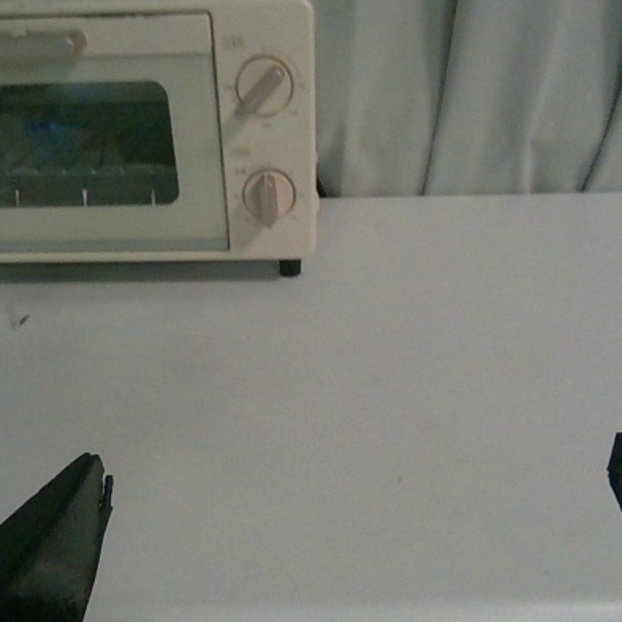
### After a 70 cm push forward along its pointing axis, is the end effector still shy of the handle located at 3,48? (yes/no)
No.

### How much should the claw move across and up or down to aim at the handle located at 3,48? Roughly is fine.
Left 20 cm, up 2 cm.

